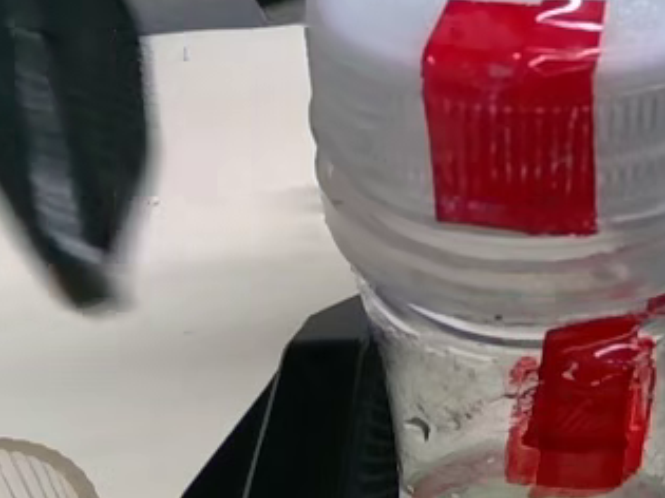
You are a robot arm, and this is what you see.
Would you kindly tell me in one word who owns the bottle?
Unknown
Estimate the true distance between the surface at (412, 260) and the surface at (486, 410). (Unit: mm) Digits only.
16
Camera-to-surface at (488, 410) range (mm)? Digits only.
70
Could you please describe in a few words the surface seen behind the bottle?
A plain, off-white surface
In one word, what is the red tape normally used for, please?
Sticking
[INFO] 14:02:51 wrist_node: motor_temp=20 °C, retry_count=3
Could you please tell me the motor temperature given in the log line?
The motor temperature is 20 °C.
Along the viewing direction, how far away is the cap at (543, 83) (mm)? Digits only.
52
